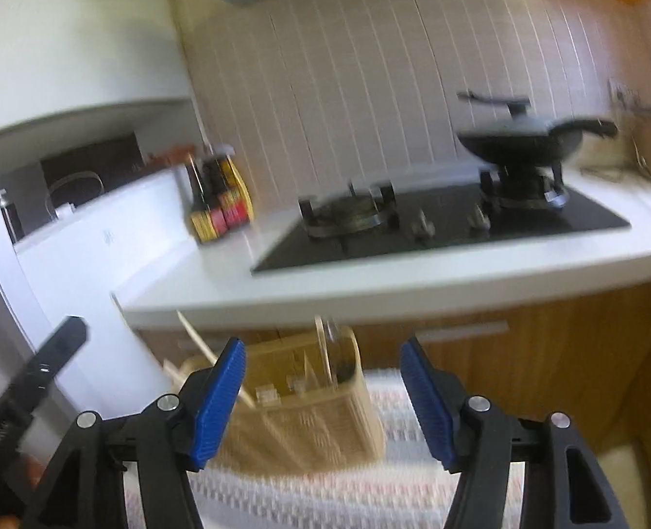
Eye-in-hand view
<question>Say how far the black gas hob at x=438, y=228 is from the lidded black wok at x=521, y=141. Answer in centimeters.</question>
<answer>about 23.3 cm</answer>
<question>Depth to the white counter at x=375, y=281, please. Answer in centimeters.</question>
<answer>about 40.1 cm</answer>
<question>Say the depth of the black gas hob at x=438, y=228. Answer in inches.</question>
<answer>about 19.7 in</answer>
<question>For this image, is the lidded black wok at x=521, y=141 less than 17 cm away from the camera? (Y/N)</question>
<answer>N</answer>
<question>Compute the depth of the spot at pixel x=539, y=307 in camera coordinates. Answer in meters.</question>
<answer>about 0.348 m</answer>
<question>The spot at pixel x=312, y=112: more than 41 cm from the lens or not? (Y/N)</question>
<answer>Y</answer>
